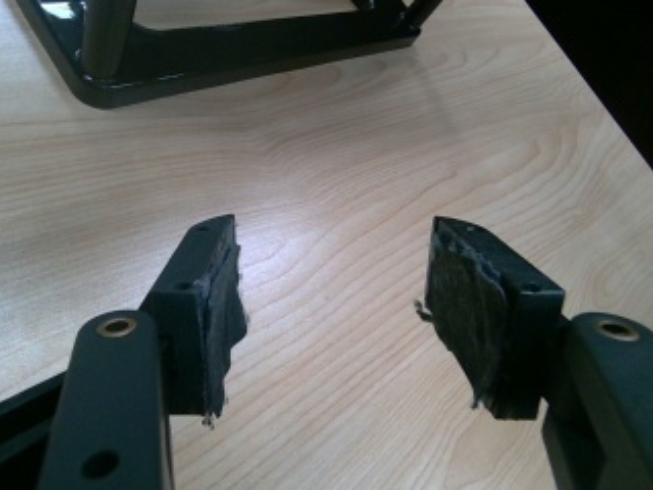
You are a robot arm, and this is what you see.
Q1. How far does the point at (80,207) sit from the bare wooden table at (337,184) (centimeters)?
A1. 13.0cm

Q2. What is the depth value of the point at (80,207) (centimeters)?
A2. 16.2cm

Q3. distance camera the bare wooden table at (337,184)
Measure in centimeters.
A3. 24.2cm

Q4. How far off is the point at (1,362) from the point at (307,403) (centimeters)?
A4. 11.0cm

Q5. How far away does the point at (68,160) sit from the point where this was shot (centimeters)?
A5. 16.7cm

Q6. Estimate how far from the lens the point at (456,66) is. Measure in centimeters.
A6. 38.0cm

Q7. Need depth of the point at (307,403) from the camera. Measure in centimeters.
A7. 18.0cm

